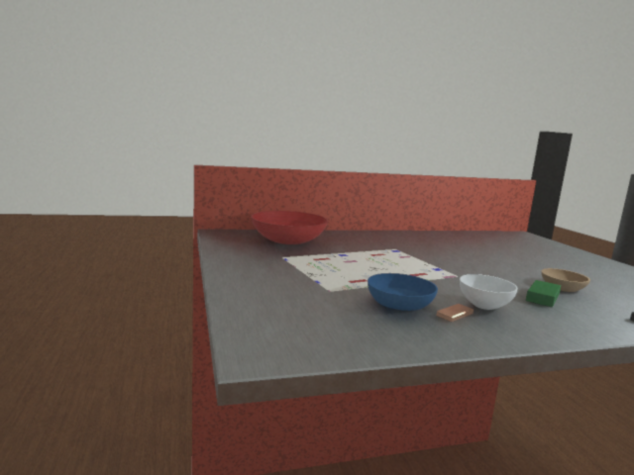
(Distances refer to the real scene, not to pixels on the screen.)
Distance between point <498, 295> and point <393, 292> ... 6.6 inches
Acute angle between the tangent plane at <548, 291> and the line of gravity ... 88 deg
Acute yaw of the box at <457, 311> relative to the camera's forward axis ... 49 deg
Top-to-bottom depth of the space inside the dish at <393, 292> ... 0.9 inches
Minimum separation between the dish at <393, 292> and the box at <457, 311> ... 0.8 inches
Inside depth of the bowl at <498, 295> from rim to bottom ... 1.4 inches
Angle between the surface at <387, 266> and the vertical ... 90 deg
